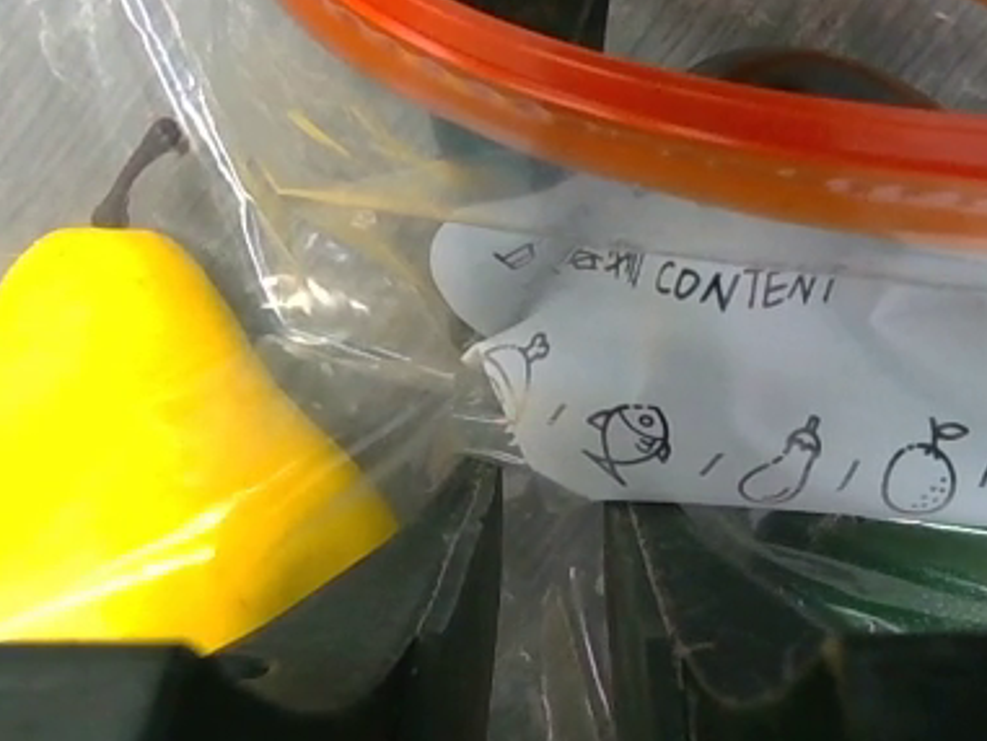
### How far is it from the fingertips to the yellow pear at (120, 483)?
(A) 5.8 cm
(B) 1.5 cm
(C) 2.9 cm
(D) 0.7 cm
(A) 5.8 cm

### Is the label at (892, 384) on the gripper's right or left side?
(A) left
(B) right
(B) right

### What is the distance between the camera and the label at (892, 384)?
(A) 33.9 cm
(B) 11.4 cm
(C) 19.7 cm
(B) 11.4 cm

